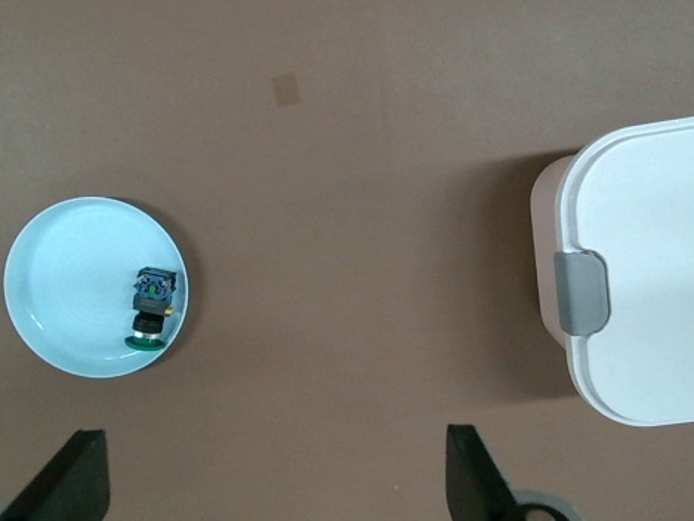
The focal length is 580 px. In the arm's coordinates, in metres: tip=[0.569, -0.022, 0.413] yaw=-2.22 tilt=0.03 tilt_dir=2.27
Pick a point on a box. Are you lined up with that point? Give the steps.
Box: pixel (682, 289)
Where the gripper would land: (310, 232)
Gap right in the image ≈ 0.287 m
Gap up in the image ≈ -0.028 m
Image right, in the arm's axes = (cos(yaw), sin(yaw)) = (cos(-2.22), sin(-2.22)) = (-0.605, -0.797)
Image up, in the arm's axes = (-sin(yaw), cos(yaw)) = (0.797, -0.605)
Move = gap right · image right + gap up · image up = 0.287 · (-0.605, -0.797) + (-0.028) · (0.797, -0.605) = (-0.196, -0.212) m
Target = tip + move = (0.569, -0.022) + (-0.196, -0.212) = (0.373, -0.234) m
Distance to move = √((-0.196)² + (-0.212)²) = 0.289 m
Lined up (within 0.02 m)? 0.289 ≥ 0.02, so no
